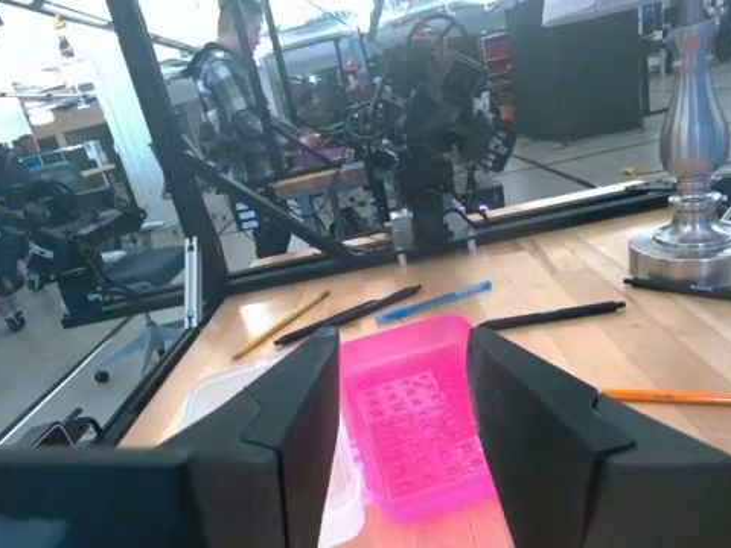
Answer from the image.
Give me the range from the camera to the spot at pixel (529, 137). about 5.08 m
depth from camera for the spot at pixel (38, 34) about 4.19 m
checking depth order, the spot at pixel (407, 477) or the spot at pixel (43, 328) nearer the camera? the spot at pixel (407, 477)
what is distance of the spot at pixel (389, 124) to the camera about 0.57 m
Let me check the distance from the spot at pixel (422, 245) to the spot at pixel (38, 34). about 4.95 m
